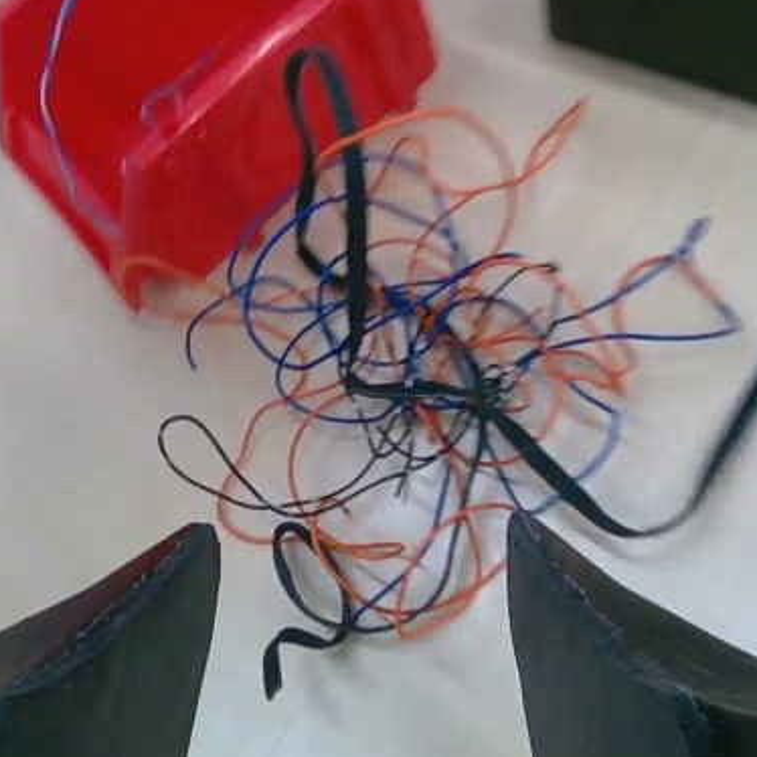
[request] If this image were displayed mirrored, would the part of the red bin near x=162, y=90 show up on the left or right half?
A. left
B. right
[reply] B.
[request] To tow the black plastic bin near x=733, y=19 toward the nearer side edge of the picture, do you pull it right?
A. yes
B. no
[reply] A.
